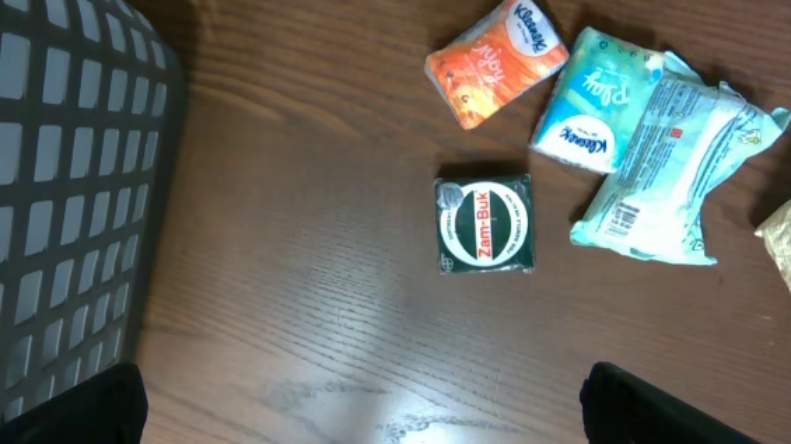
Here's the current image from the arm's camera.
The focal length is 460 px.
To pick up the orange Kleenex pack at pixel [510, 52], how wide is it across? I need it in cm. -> That'd be about 4.9 cm.
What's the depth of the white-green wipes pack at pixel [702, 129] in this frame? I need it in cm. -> Looks like 25.5 cm.
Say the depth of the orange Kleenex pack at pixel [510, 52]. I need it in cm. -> It's about 26.9 cm away.
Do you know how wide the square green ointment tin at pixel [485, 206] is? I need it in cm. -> It's about 6.0 cm across.
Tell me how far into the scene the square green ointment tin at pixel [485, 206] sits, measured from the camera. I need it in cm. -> The square green ointment tin at pixel [485, 206] sits about 29.4 cm away.
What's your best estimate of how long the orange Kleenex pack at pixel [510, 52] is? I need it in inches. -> 2.9 in.
